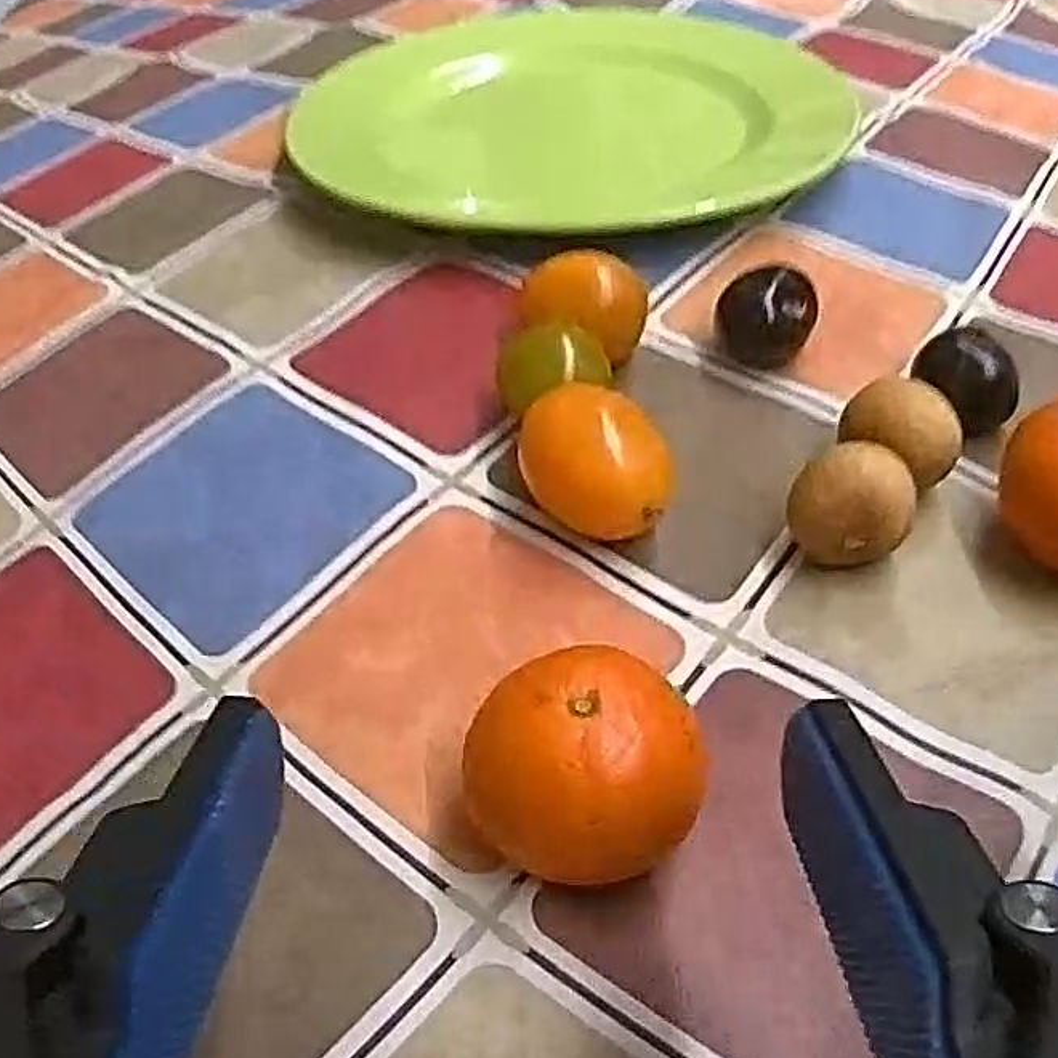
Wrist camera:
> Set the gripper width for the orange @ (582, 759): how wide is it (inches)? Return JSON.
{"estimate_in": 1.5}
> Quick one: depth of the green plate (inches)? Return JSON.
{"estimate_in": 14.9}
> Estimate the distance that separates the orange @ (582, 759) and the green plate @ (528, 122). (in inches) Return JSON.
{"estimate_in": 11.7}
